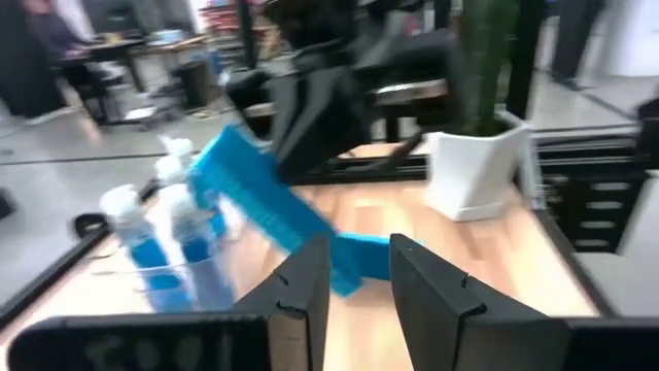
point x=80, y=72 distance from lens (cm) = 350.2
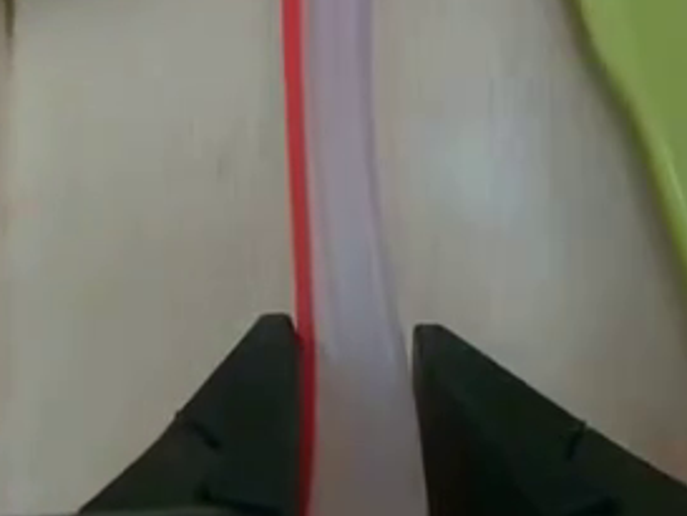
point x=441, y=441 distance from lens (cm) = 8.6
